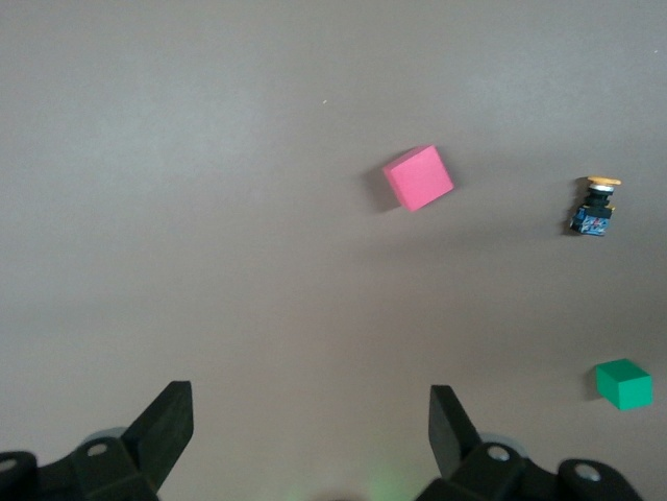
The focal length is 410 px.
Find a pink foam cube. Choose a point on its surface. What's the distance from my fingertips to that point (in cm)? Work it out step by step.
Where the fingertips would meet: at (311, 407), depth ≈ 16.4 cm
Pink foam cube: at (418, 176), depth ≈ 48.9 cm
Ahead = object depth − fingertip depth = 48.9 − 16.4 = 32.5 cm
Right of the fingertips ≈ 10.9 cm
Down from the fingertips ≈ -15.7 cm
Straight-line distance = √(ahead² + right² + down²) = √(32.5² + 10.9² + (-15.7)²) = 37.7 cm
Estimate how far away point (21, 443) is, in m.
0.62
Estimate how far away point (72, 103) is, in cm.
50.4
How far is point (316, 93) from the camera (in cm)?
51.3
